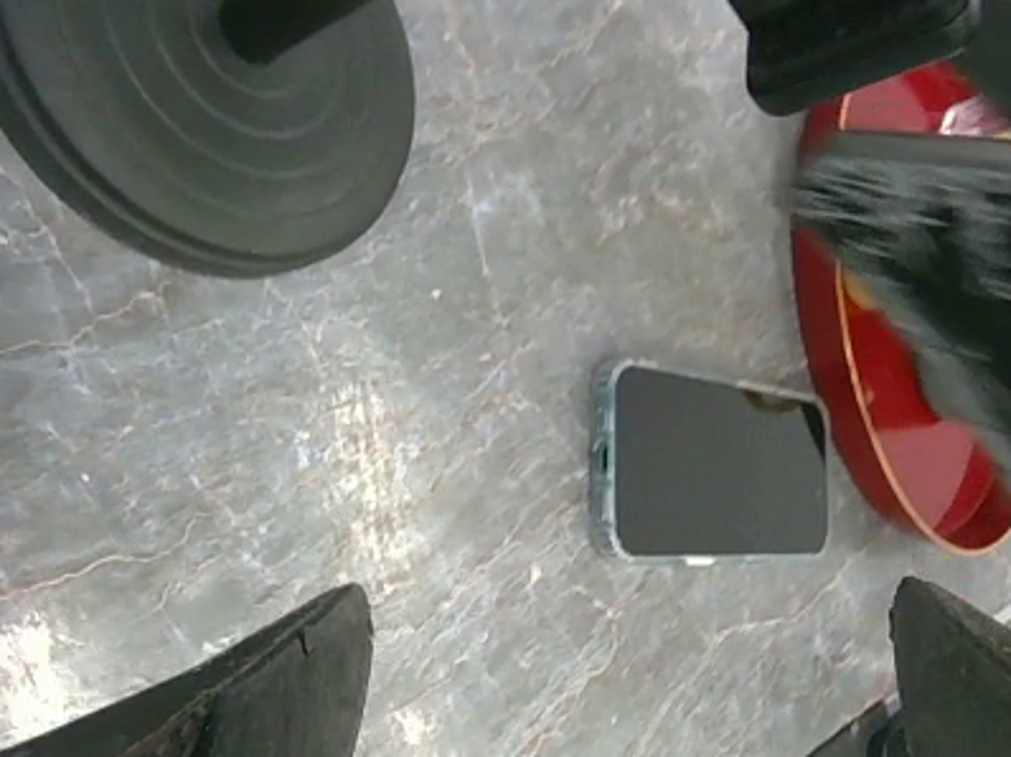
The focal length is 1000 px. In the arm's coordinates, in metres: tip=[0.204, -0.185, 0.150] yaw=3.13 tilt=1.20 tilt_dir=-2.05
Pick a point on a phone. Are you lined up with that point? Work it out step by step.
Phone: at (709, 466)
Going straight down, the gripper lands at: (192, 594)
Error right in the image ≈ 0.199 m
Error up in the image ≈ 0.047 m
Image right, in the arm's axes = (cos(yaw), sin(yaw)) = (cos(3.13), sin(3.13)) = (-1.000, 0.012)
Image up, in the arm's axes = (-sin(yaw), cos(yaw)) = (-0.012, -1.000)
Move = error right × image right + error up × image up = 0.199 × (-1.000, 0.012) + 0.047 × (-0.012, -1.000) = (-0.200, -0.045) m
Goal = tip + move = (0.204, -0.185) + (-0.200, -0.045) = (0.004, -0.230) m
Length of the move = √((-0.200)² + (-0.045)²) = 0.205 m
Lined up (within 0.02 m)? 0.205 ≥ 0.02, so no
